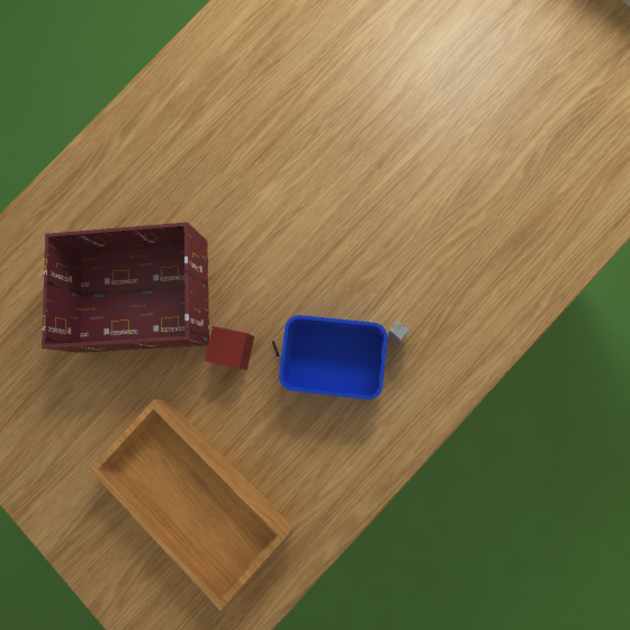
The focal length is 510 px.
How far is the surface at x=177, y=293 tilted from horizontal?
0°
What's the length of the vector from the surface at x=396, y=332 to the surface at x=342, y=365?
9.6 cm
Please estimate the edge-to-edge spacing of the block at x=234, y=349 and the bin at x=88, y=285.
1.4 cm
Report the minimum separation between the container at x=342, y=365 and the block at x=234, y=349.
5.1 cm
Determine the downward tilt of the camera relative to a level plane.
80°
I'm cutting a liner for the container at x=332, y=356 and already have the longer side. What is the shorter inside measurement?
9.0 cm
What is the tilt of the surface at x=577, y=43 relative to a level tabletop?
0°
